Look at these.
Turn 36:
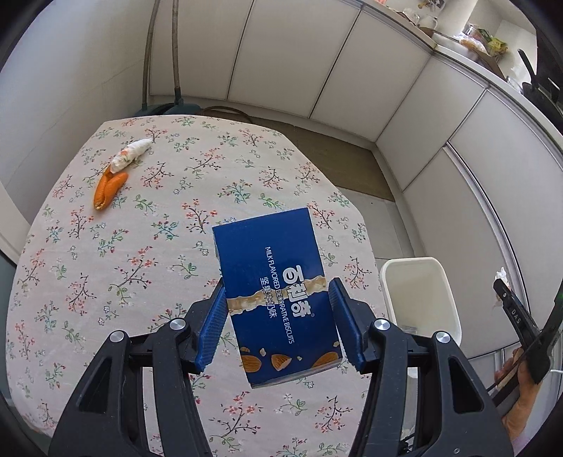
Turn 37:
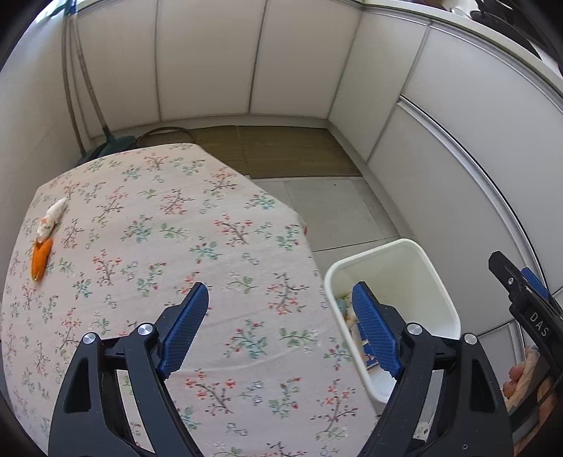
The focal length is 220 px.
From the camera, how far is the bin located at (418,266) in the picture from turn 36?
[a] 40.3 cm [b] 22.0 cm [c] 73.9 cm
[a] 40.3 cm
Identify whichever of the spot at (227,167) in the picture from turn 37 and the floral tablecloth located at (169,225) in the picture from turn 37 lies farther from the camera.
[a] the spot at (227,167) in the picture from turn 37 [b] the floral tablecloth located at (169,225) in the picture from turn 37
[a] the spot at (227,167) in the picture from turn 37
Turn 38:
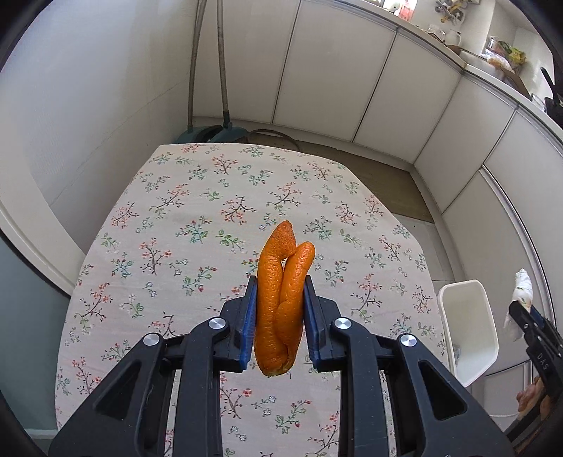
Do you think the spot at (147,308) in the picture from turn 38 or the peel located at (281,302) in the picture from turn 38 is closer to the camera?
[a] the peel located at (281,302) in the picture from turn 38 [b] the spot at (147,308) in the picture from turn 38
[a] the peel located at (281,302) in the picture from turn 38
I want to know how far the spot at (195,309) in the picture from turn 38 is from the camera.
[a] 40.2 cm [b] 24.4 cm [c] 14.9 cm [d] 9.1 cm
[b] 24.4 cm
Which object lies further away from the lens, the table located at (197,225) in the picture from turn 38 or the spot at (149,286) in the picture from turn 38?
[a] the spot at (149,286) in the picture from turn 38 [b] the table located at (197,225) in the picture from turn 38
[b] the table located at (197,225) in the picture from turn 38
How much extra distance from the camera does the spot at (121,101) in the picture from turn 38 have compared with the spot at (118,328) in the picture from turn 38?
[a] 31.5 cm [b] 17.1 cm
[b] 17.1 cm
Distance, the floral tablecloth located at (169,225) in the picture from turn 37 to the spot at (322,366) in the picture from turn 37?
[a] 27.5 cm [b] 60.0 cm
[a] 27.5 cm
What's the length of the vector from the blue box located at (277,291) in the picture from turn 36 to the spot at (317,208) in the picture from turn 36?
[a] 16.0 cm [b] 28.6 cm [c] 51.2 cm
[b] 28.6 cm
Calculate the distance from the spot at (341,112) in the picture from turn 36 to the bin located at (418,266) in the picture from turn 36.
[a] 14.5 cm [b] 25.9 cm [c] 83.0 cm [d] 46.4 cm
[c] 83.0 cm
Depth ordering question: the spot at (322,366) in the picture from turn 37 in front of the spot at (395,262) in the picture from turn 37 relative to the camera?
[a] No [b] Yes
[b] Yes
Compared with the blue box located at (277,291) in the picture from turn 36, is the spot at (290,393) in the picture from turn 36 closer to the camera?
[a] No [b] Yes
[a] No
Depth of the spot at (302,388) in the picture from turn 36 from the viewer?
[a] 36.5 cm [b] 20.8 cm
[b] 20.8 cm
